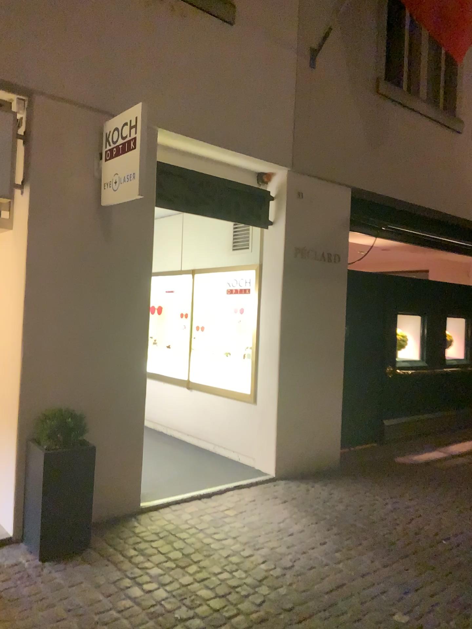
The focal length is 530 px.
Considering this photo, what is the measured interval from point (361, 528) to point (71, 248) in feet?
10.1

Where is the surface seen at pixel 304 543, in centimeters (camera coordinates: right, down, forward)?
(51, 170, 380)

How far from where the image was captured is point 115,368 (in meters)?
4.09

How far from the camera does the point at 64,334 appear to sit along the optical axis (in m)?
3.80

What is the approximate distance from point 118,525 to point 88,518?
410mm

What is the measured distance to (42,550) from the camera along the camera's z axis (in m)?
3.36

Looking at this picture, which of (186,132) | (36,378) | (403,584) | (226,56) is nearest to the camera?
(403,584)

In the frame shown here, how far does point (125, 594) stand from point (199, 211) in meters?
3.11

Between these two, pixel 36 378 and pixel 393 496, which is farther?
pixel 393 496

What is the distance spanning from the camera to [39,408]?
12.1 ft

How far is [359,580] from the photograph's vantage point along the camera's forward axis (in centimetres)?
335

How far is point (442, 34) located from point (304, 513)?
4087 mm

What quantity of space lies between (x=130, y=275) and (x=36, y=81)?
1.50 m

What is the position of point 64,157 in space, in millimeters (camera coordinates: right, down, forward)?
(-1226, -1078, 3764)

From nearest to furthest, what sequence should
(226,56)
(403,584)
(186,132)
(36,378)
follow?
(403,584) → (36,378) → (186,132) → (226,56)

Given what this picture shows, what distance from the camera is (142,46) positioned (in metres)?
4.10

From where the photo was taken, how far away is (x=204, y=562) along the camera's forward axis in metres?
3.44

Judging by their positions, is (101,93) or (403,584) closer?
(403,584)

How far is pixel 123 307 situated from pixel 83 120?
1.41m

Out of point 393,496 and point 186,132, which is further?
point 393,496

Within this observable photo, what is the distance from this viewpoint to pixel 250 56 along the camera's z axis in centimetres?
494

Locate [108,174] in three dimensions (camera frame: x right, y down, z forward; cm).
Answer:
(-87, -91, 360)

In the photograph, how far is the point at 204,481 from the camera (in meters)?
4.79
